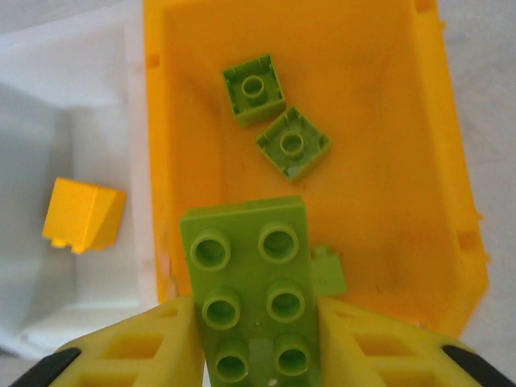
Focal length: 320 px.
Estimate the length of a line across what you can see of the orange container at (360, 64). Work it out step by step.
Physical span ≈ 12.0 cm
Edge pixels: (151, 168), (465, 168)
Span in the image = 465 − 151 = 314 px
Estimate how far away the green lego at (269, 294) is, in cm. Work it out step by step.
Physical span ≈ 3.1 cm
Edge pixels: (194, 303), (313, 290)
Span in the image = √((313 − 194)² + (303 − 290)²) = 120 px
Depth = focal length × physical span / span in the image = 320 × 3.1 / 120 = 8.3 cm
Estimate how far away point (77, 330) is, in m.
0.177
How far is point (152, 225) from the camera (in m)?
0.133
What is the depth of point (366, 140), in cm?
18.9
